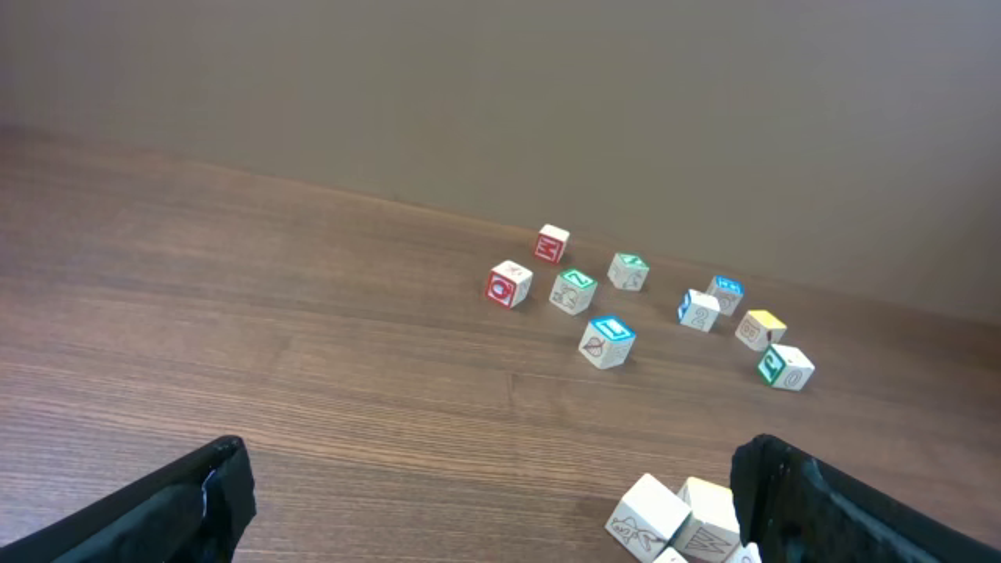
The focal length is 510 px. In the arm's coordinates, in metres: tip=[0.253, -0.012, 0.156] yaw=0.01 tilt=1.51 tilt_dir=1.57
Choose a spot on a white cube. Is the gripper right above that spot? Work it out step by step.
White cube: pixel (610, 337)
Where the gripper would land: below the image
Error right in the image ≈ 0.125 m
Error up in the image ≈ 0.271 m
Image right, in the arm's axes = (cos(yaw), sin(yaw)) = (cos(0.01), sin(0.01)) = (1.000, 0.010)
Image up, in the arm's axes = (-sin(yaw), cos(yaw)) = (-0.010, 1.000)
Move = error right * image right + error up * image up = 0.125 * (1.000, 0.010) + 0.271 * (-0.010, 1.000) = (0.122, 0.272) m
Target = tip + move = (0.253, -0.012) + (0.122, 0.272) = (0.375, 0.260) m
Distance to move = sqrt(0.122^2 + 0.272^2) = 0.298 m
Lined up (within 0.02 m)? 0.298 >= 0.02, so no
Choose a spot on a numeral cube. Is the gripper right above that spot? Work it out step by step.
Numeral cube: pixel (784, 368)
Where the gripper would land: below the image
Error right in the image ≈ 0.295 m
Error up in the image ≈ 0.289 m
Image right, in the arm's axes = (cos(yaw), sin(yaw)) = (cos(0.01), sin(0.01)) = (1.000, 0.010)
Image up, in the arm's axes = (-sin(yaw), cos(yaw)) = (-0.010, 1.000)
Move = error right * image right + error up * image up = 0.295 * (1.000, 0.010) + 0.289 * (-0.010, 1.000) = (0.292, 0.292) m
Target = tip + move = (0.253, -0.012) + (0.292, 0.292) = (0.545, 0.280) m
Distance to move = sqrt(0.292^2 + 0.292^2) = 0.413 m
Lined up (within 0.02 m)? 0.413 >= 0.02, so no
